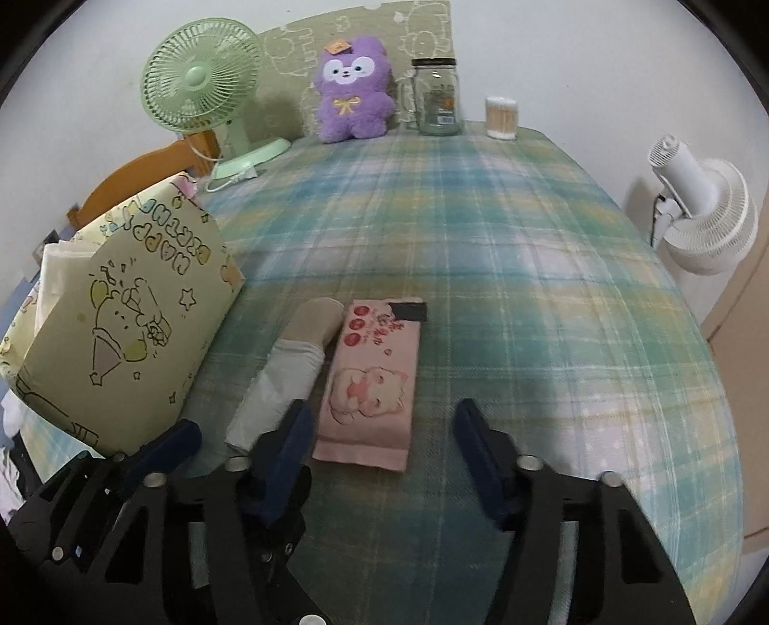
Operator: Would you mind estimating how wide the pink packet near [366, 404] is? I need it in inches. Answer in a sentence.
Robot: From the image, the width of the pink packet near [366, 404] is estimated at 1.5 inches.
Operator: Checking: how far is the purple plush toy from my camera right now? I need it in inches. Answer in a sentence.
Robot: The purple plush toy is at a depth of 15.1 inches.
Operator: Can you measure the purple plush toy near [356, 107] to the pink packet near [366, 404]? I need it in inches. Answer in a sentence.
Robot: The straight-line distance between the purple plush toy near [356, 107] and the pink packet near [366, 404] is 18.8 inches.
